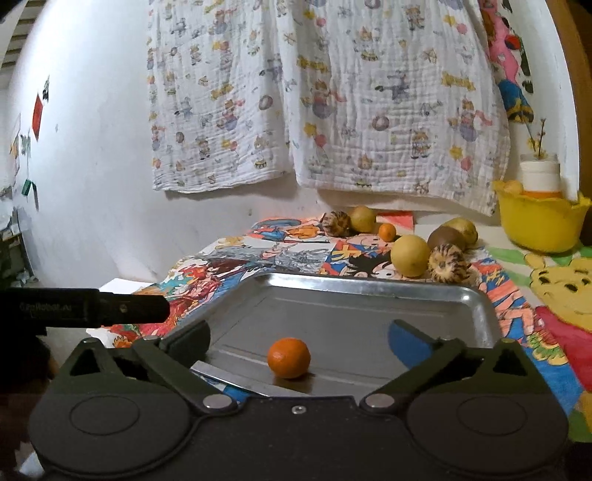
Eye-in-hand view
**Question:** If you measured from the camera, would the spot at (367, 211) or the spot at (107, 65) be closer?
**Answer:** spot at (367, 211)

**Question:** Which of the spot at (404, 76) and the spot at (164, 343) is the camera farther from?
**Answer:** spot at (404, 76)

**Question:** How far do you reckon the spot at (404, 76) is from the spot at (157, 39) (millimetres)? Just the number.
**Answer:** 780

**Question:** What depth does the camera see the spot at (409, 178) at (millimetres)? Just the number.
**Answer:** 520

**Question:** Tell me the distance from the viewpoint to the spot at (157, 39). Use millimetres. Just the number.
**Answer:** 606

